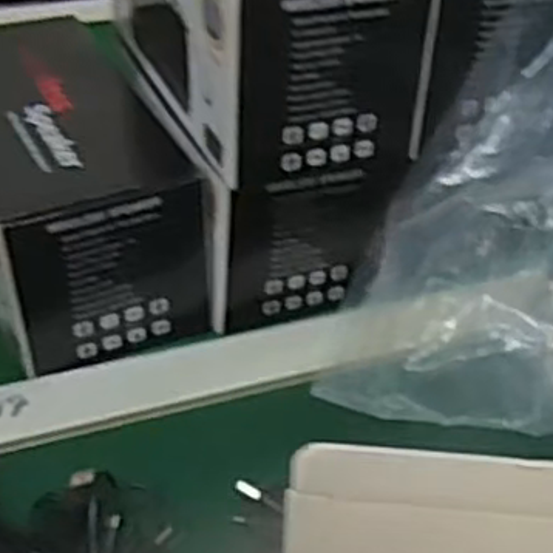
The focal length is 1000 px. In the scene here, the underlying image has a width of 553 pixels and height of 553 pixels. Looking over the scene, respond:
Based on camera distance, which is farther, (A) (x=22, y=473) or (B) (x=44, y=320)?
(B) (x=44, y=320)

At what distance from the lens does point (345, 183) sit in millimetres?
549

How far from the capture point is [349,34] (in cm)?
48.0

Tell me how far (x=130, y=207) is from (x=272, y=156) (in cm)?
7.4

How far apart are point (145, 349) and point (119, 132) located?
157 mm

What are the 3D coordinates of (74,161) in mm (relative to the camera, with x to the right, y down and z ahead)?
(-100, -57, 524)

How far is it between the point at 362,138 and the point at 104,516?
228mm

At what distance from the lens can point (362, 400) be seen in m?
0.476

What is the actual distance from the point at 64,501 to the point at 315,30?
246 millimetres

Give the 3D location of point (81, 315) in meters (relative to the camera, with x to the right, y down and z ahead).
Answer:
(-0.100, 0.021, 0.532)

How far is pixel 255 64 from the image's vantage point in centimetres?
47.4

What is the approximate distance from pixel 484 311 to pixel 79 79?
0.314 metres

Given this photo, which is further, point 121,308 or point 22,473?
point 121,308

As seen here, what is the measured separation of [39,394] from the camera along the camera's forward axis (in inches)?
20.99

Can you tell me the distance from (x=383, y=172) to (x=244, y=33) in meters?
0.125

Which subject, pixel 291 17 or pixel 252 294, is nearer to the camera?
pixel 291 17

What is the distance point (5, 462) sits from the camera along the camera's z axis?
0.485 metres

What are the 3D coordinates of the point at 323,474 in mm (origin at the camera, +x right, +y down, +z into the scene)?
(11, 45, 224)

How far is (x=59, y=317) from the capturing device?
530 millimetres

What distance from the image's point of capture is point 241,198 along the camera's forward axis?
521 mm

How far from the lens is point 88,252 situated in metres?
0.509
